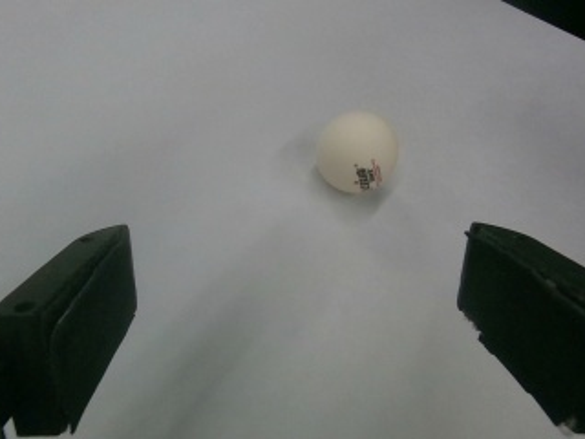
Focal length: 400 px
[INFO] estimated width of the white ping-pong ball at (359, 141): 3.7 cm
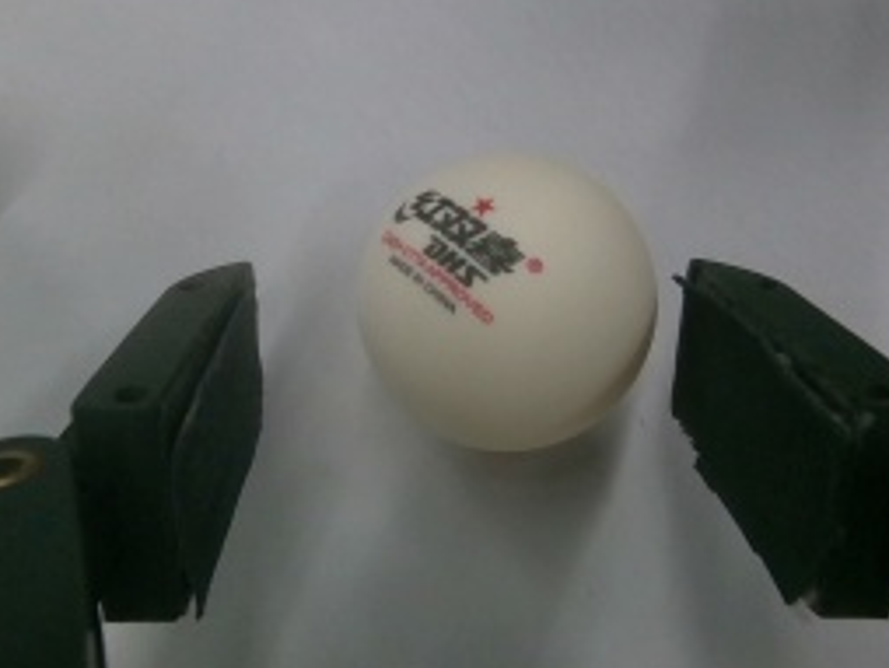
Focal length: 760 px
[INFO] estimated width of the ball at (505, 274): 3.7 cm
